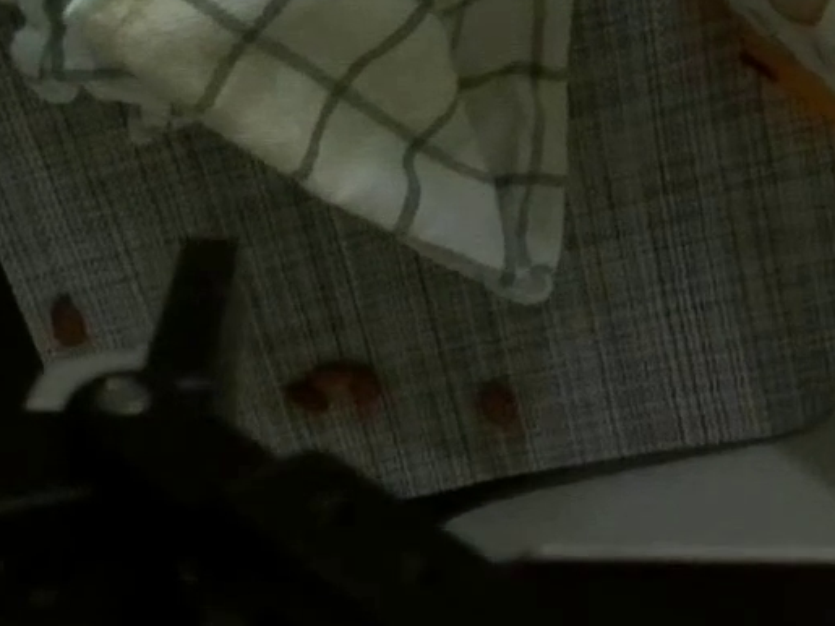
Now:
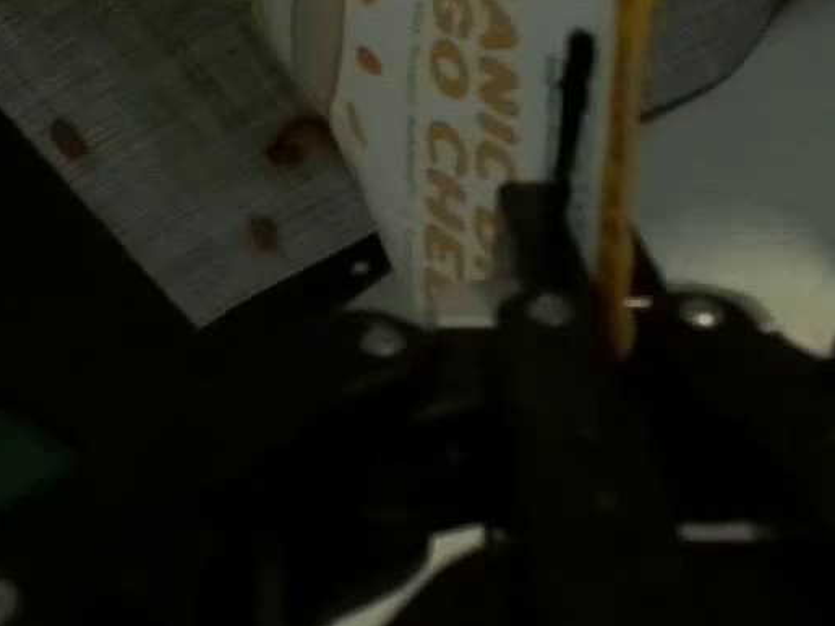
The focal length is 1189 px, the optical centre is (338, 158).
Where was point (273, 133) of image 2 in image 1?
[302, 370]
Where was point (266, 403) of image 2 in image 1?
on the gripper
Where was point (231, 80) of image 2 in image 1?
[279, 300]
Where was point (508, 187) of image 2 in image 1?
moved
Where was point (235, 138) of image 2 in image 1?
[259, 365]
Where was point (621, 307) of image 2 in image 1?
on the gripper
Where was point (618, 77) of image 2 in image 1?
moved
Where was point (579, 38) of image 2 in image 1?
moved
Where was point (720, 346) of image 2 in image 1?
on the gripper
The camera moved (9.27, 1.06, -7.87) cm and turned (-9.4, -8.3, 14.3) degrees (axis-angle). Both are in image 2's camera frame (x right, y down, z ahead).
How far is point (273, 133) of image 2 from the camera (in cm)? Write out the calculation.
Match in image 1: (302, 370)
Lens distortion: small
Corrected for the turn = (302, 370) rotated by (9.4, 8.3, -14.3) degrees = (502, 156)
Parallax in x = 502 - 273 = 229 px
Pixels from centre = 502 - 338 = 164 px
Depth = (focal length × move right - pixels from centre × move ahead) / parallax = (1189 × 9.27 - 164 × (-7.87)) / 229 = (11022.03 - (-1290.68)) / 229 = 12312.71 / 229 = 53.8 cm
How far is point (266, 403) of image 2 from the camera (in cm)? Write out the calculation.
Match in image 1: it moves with the camera, so can't triangulate
Estimated depth ≈ 11.2 cm
